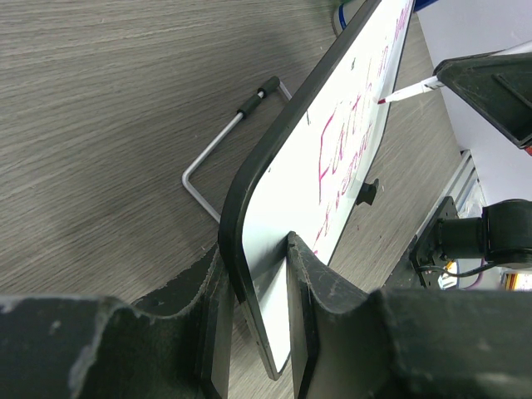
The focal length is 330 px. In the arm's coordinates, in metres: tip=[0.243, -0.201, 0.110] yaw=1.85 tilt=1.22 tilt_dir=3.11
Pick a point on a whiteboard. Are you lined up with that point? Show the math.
Whiteboard: pixel (298, 183)
Spot straight below the gripper: (167, 253)
Gap right in the picture ≈ 0.000 m
Gap up in the picture ≈ 0.021 m
Picture right, in the arm's axes = (cos(yaw), sin(yaw)) = (cos(1.85), sin(1.85)) = (-0.276, 0.961)
Picture up, in the arm's axes = (-sin(yaw), cos(yaw)) = (-0.961, -0.276)
Move = gap right · picture right + gap up · picture up = 0.000 · (-0.276, 0.961) + 0.021 · (-0.961, -0.276) = (-0.020, -0.006) m
Target = tip + move = (0.243, -0.201) + (-0.020, -0.006) = (0.223, -0.207) m
Distance to move = √((-0.020)² + (-0.006)²) = 0.021 m
Lined up (within 0.02 m)? 0.021 ≥ 0.02, so no
